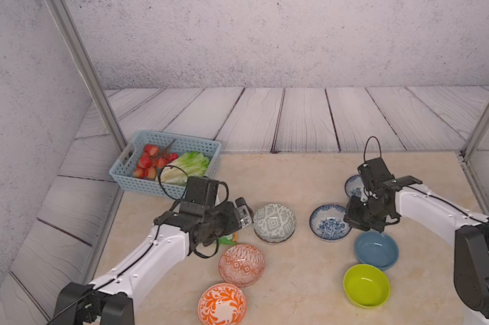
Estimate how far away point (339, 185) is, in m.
1.15
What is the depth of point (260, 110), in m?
1.14
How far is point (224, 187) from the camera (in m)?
0.74
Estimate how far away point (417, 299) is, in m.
0.91
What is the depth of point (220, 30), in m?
0.95
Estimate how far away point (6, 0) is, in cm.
73.2
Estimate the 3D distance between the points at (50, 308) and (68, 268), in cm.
10.5
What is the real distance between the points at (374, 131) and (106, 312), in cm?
99.5
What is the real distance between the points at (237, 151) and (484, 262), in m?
0.89
